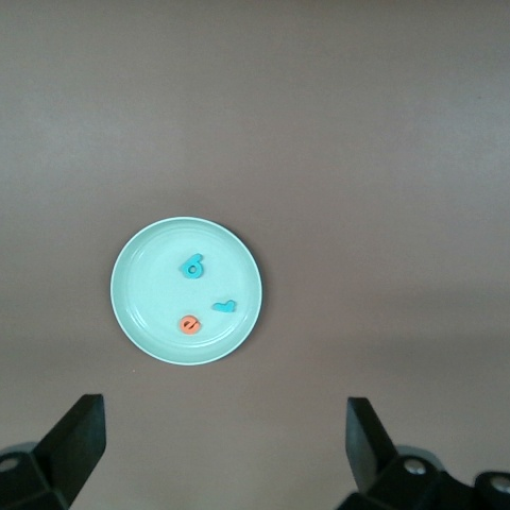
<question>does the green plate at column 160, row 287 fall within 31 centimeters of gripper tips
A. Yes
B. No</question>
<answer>B. No</answer>
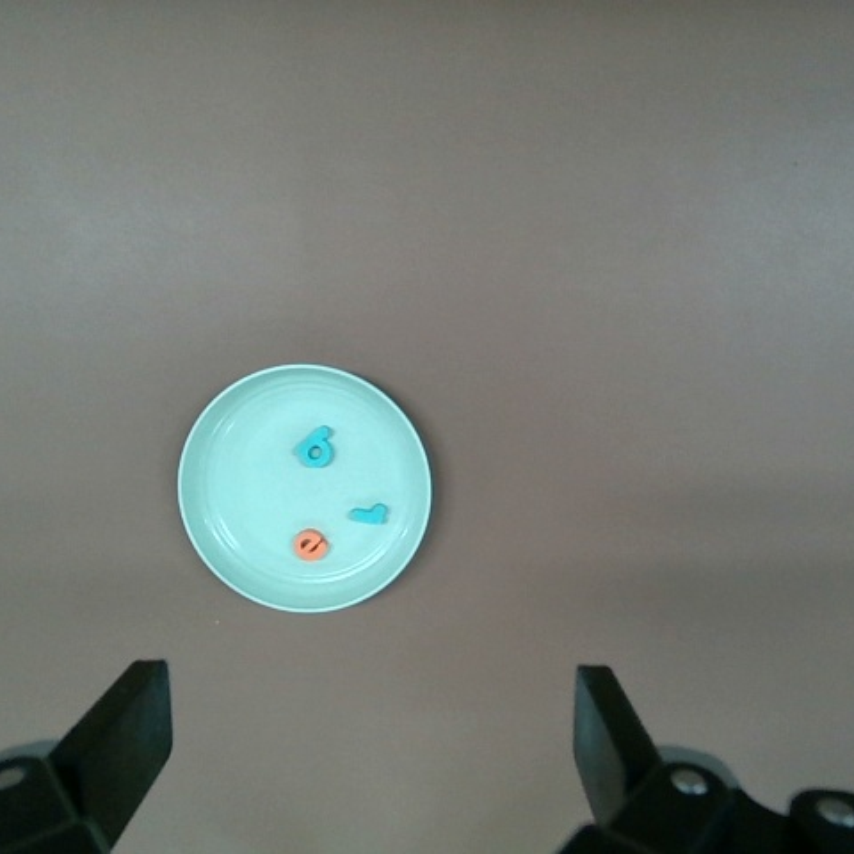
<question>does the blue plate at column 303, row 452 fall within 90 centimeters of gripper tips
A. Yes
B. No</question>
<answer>A. Yes</answer>
